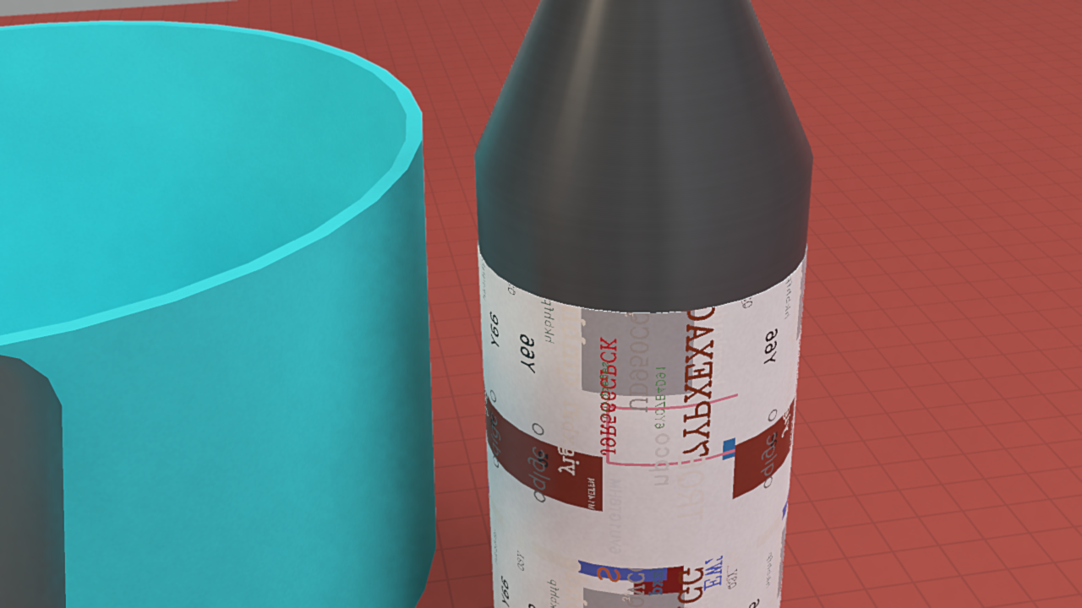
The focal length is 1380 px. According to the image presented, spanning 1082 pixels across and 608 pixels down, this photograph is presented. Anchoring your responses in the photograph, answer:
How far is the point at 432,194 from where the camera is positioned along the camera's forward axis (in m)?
0.479

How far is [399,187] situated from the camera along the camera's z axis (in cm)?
24.2

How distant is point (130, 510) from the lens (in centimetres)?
21.1

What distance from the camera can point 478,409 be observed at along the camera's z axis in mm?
353

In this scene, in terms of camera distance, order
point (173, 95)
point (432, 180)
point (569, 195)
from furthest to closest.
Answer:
point (432, 180)
point (173, 95)
point (569, 195)

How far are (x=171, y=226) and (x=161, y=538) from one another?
0.504ft

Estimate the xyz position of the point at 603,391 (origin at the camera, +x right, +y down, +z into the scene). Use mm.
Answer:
(10, 13, 210)

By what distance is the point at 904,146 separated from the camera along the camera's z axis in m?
0.511

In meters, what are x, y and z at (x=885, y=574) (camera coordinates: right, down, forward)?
(0.073, 0.057, 0.291)

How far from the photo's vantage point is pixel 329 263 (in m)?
0.223

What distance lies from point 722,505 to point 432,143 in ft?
1.063

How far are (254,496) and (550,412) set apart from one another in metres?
0.051

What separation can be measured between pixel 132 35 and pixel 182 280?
66 millimetres

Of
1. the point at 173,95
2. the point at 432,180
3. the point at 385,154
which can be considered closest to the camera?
the point at 385,154

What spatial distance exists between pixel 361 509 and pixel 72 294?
149 mm

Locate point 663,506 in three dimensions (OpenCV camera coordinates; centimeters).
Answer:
(2.0, 3.2, 21.9)

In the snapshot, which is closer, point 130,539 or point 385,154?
point 130,539

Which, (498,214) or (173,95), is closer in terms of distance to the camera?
(498,214)

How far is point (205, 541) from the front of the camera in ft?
0.727

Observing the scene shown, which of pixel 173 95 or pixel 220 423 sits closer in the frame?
pixel 220 423

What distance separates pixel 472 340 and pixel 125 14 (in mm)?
395

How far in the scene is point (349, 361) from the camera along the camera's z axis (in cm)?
23.5

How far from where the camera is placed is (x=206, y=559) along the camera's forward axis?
22.3 centimetres
